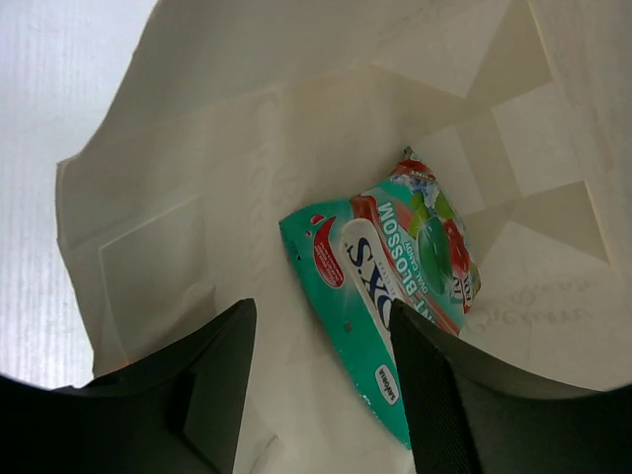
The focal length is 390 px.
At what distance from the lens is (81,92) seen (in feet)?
0.702

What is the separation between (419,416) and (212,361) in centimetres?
5.3

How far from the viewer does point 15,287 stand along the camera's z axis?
0.672 ft

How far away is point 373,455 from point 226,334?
11.3cm

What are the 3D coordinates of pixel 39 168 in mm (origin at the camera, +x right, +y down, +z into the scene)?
(-154, -40, 207)

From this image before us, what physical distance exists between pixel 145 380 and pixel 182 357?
0.058 ft

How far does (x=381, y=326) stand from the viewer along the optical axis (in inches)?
6.58

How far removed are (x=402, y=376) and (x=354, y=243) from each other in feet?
0.229

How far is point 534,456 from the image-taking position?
0.165ft

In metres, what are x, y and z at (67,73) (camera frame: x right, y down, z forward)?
(-0.141, -0.093, 0.211)

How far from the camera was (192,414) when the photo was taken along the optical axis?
0.074 meters

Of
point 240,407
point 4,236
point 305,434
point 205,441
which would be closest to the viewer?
point 205,441

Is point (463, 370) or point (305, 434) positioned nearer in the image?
point (463, 370)

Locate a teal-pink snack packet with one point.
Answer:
[395,268]

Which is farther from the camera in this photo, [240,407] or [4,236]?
[4,236]

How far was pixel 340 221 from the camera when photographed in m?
0.175

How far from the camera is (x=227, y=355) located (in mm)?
101

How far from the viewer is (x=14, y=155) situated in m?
0.203
